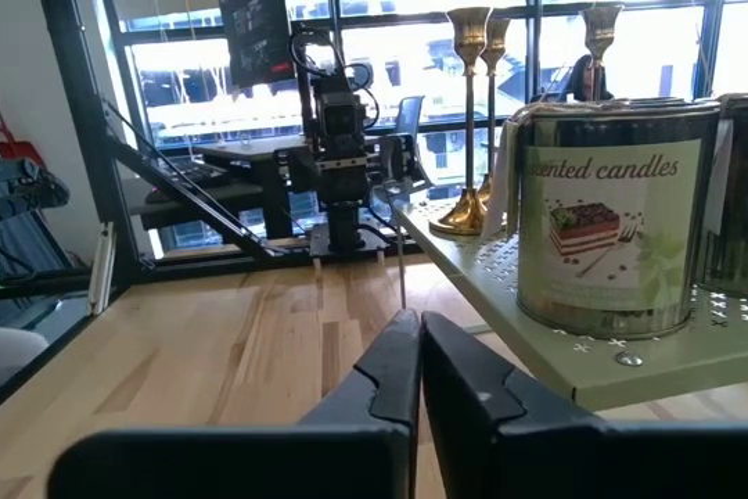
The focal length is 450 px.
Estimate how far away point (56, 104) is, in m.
2.82
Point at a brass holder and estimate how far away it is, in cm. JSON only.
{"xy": [461, 222], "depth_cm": 35.9}
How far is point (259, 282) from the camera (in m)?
0.71
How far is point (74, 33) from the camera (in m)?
0.62
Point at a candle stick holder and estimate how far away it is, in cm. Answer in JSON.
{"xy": [499, 25], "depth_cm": 37.0}
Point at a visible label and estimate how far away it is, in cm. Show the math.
Position in the image: (610, 194)
Opposite edges: (610, 147), (610, 309)
Span in the image = 309 - 147 = 162 px
Actual span ≈ 6.5 cm
Distance = focal length * actual span / span in the image = 450 * 6.5 / 162 = 18.1 cm
